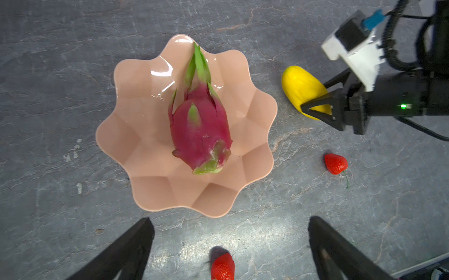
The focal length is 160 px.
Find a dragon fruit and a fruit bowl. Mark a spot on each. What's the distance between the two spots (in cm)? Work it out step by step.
Dragon fruit: at (199, 131), depth ~ 20.2 cm
Fruit bowl: at (145, 184), depth ~ 21.3 cm
Difference in the image plane ~ 10.0 cm
Depth difference = 21.3 - 20.2 = 1.1 cm
Straight-line distance = sqrt(difference in the image plane**2 + depth difference**2) = sqrt(10.0**2 + 1.1**2) = 10.1 cm
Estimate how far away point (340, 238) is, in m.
0.074
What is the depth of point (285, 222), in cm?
30.0
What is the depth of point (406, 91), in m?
0.187
